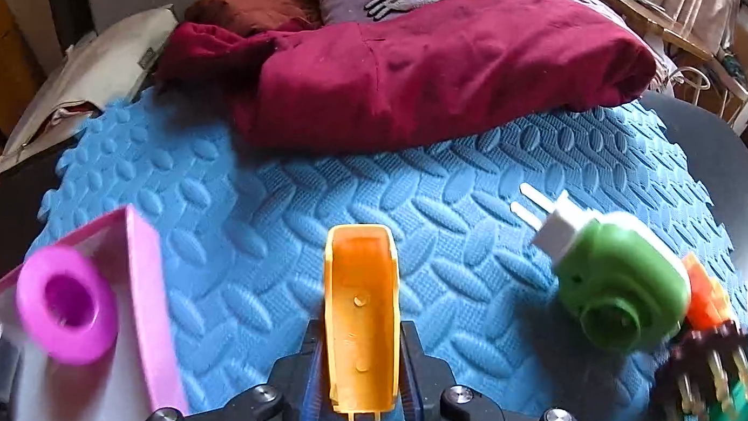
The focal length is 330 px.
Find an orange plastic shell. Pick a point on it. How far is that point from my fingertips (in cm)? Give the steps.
Where the fingertips would meet: pixel (358, 329), depth ≈ 13.1 cm
Orange plastic shell: pixel (361, 313), depth ≈ 11.0 cm
Ahead = object depth - fingertip depth = 11.0 - 13.1 = -2.1 cm
Right of the fingertips ≈ 0.1 cm
Down from the fingertips ≈ -1.1 cm
Total distance = √(ahead² + right² + down²) = √((-2.1)² + 0.1² + (-1.1)²) = 2.4 cm
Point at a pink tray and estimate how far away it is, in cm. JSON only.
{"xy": [145, 276], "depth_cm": 12.0}
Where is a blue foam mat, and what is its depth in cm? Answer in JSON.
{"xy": [415, 200], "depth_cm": 16.1}
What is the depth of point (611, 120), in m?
0.20
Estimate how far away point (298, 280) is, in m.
0.14
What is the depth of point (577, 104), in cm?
18.7
